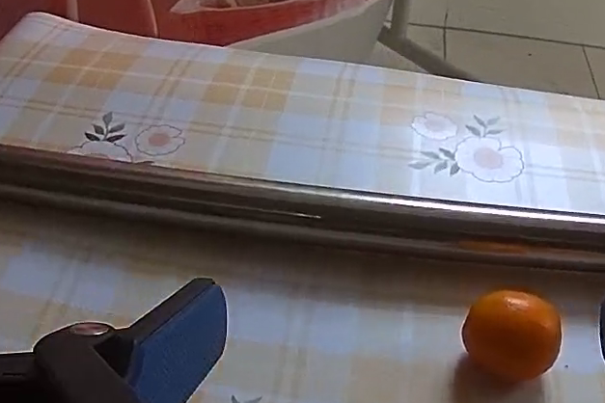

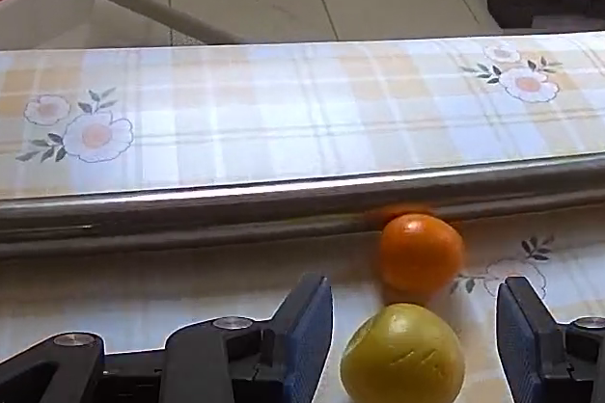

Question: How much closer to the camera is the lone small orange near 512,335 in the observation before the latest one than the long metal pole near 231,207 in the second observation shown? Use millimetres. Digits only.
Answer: 42

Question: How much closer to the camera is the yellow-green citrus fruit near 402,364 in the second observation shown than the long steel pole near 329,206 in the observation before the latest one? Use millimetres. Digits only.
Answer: 67

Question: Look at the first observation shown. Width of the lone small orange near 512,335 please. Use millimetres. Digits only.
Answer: 40

